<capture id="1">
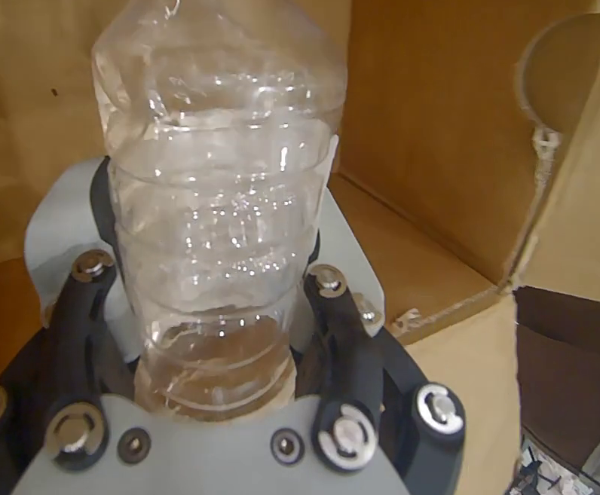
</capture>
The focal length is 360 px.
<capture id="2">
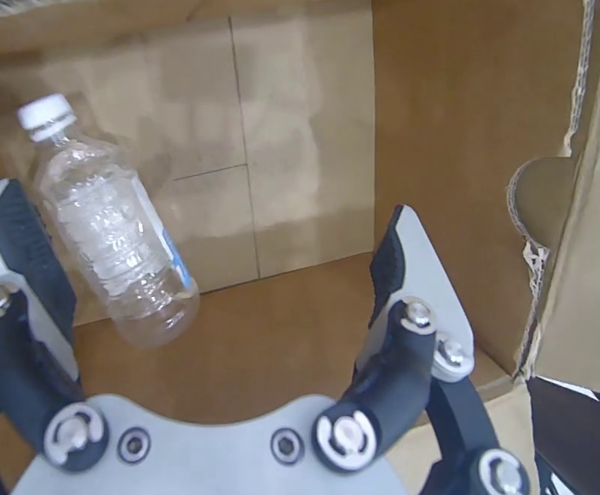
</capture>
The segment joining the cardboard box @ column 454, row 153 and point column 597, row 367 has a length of 140 mm.
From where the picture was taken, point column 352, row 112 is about 300 mm away.
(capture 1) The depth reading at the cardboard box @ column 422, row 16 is 204 mm.
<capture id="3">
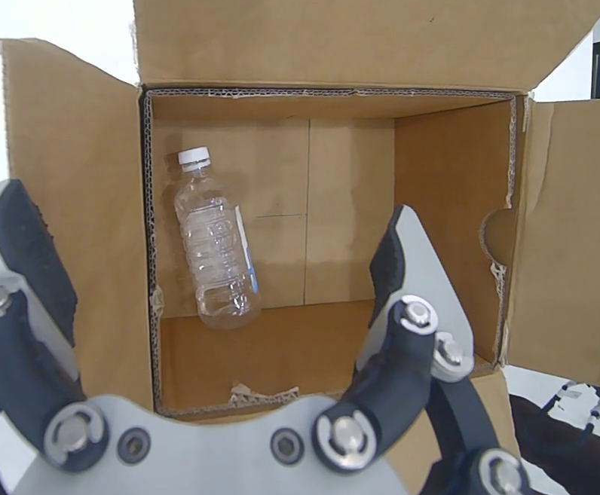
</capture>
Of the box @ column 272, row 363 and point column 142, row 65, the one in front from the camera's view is point column 142, row 65.
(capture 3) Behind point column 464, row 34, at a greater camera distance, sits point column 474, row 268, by 146 mm.
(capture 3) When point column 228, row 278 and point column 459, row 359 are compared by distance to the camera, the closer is point column 459, row 359.
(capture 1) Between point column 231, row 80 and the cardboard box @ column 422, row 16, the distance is 187 mm.
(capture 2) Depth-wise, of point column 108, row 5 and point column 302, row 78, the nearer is point column 108, row 5.
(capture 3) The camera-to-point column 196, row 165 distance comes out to 348 mm.
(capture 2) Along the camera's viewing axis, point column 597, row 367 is 231 mm out.
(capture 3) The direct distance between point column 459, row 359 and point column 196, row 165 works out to 310 mm.
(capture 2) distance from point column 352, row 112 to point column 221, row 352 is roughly 216 mm
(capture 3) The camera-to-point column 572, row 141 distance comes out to 306 mm.
